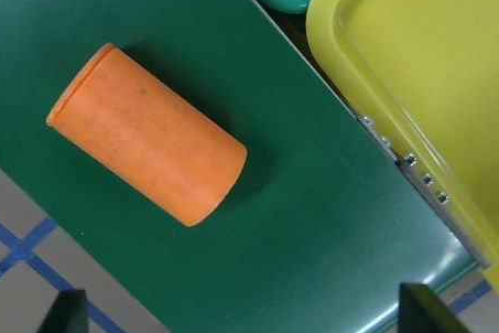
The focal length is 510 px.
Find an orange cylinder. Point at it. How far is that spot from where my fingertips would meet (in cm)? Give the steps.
Where the fingertips would meet: at (239, 298), depth ≈ 16.0 cm
Orange cylinder: at (117, 113), depth ≈ 21.7 cm
Forward = object depth − fingertip depth = 21.7 − 16.0 = 5.7 cm
Right of the fingertips ≈ -4.7 cm
Down from the fingertips ≈ -5.8 cm
Distance = √(forward² + right² + down²) = √(5.7² + (-4.7)² + (-5.8)²) = 9.4 cm
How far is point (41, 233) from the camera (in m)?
0.349
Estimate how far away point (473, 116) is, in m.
0.318
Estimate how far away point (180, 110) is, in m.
0.226
